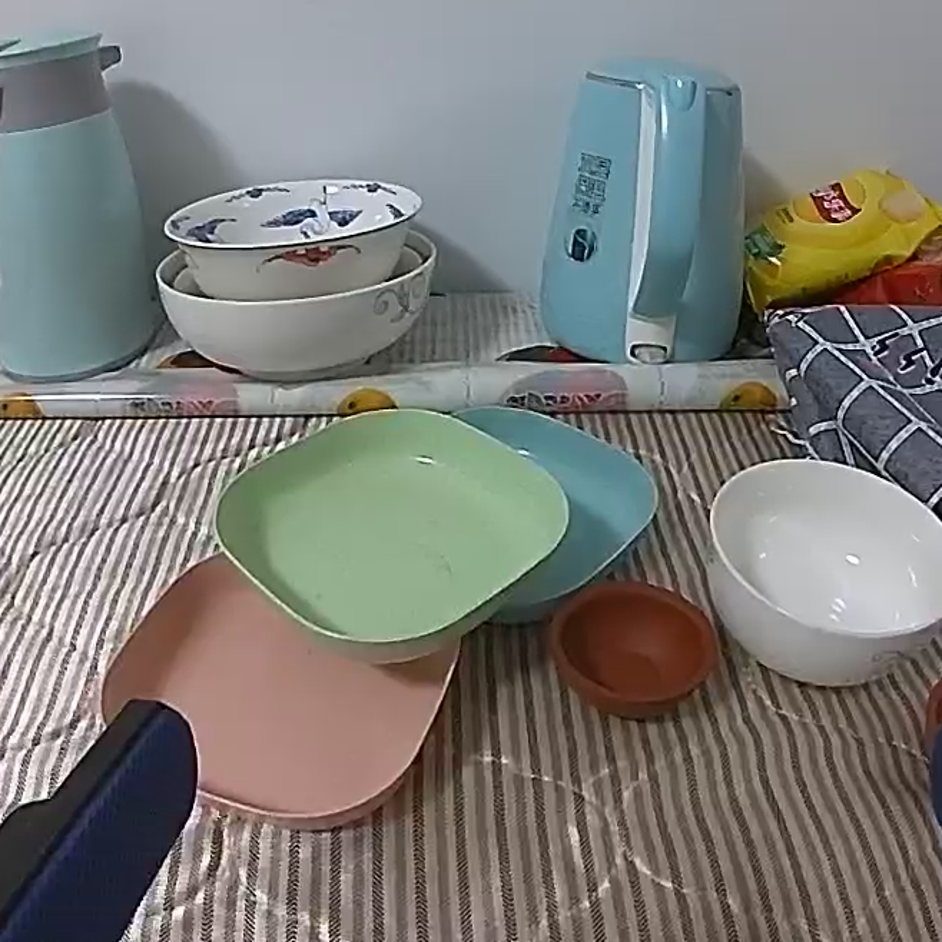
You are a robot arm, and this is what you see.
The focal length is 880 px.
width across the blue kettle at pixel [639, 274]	13.0 cm.
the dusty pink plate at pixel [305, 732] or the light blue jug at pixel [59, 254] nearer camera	The dusty pink plate.
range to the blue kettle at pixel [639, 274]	55.4 cm.
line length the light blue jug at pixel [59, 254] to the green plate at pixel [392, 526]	33.0 cm.
